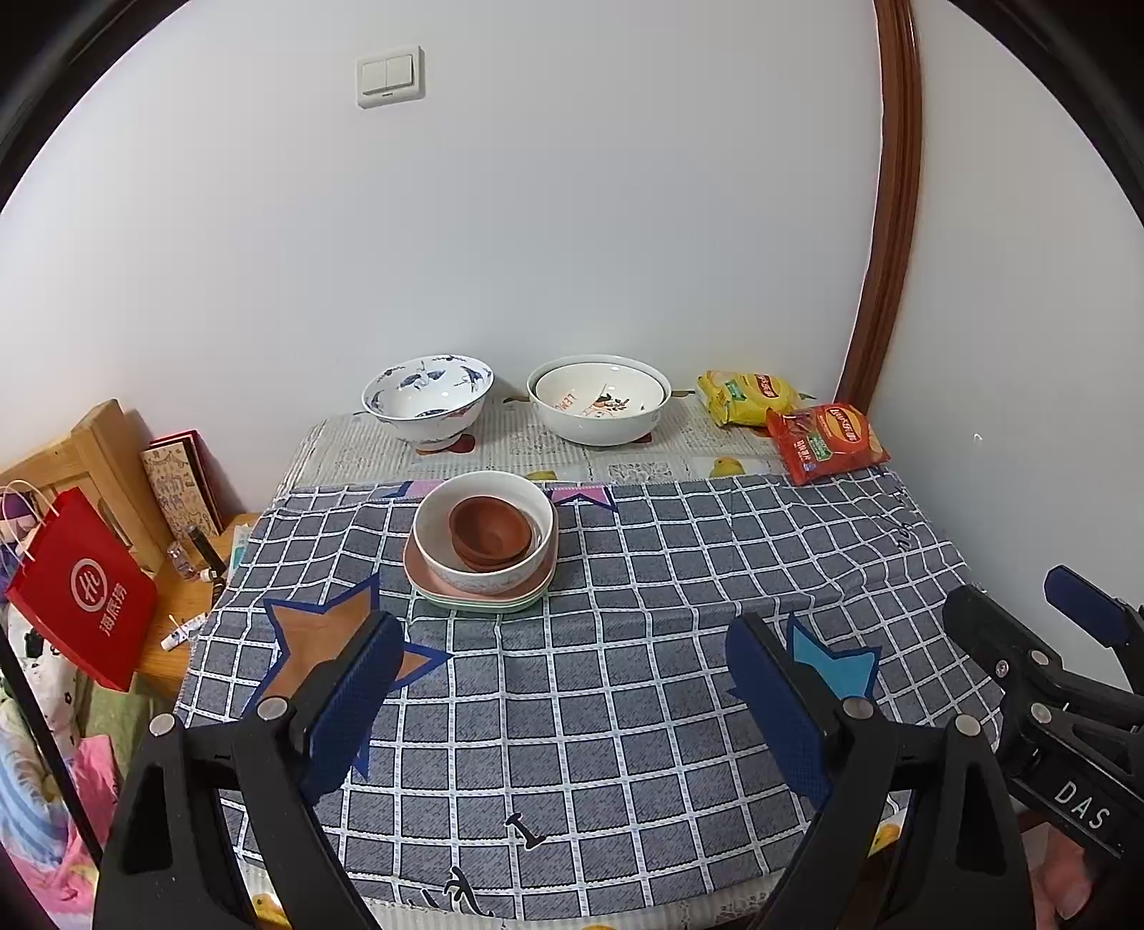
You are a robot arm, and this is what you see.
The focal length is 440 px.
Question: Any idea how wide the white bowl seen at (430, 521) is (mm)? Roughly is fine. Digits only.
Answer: 122

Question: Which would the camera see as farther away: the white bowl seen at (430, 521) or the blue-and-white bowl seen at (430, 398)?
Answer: blue-and-white bowl

